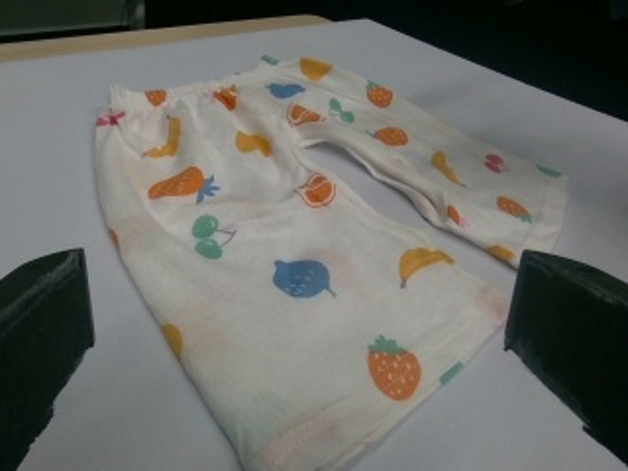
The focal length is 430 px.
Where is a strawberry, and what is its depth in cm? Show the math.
Position in the image: (393, 366)
Edge pixels: (368, 352), (417, 387)
Apparent span = √((417 - 368)² + (387 - 352)²) = 60 px
Actual span ≈ 2.4 cm
Depth = focal length · actual span / apparent span = 430 · 2.4 / 60 = 17.2 cm
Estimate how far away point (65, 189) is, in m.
0.237
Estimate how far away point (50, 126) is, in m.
0.282
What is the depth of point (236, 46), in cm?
45.6
